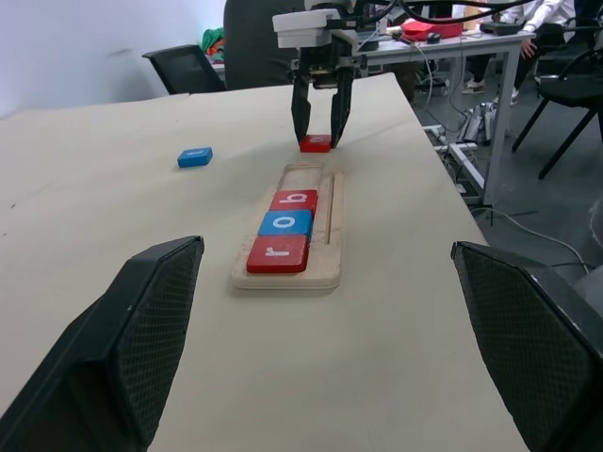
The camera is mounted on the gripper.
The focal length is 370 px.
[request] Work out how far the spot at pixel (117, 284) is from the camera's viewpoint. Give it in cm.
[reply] 6.9 cm
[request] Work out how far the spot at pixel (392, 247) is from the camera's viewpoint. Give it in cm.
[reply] 22.9 cm
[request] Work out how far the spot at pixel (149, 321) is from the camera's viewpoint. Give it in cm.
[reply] 6.8 cm
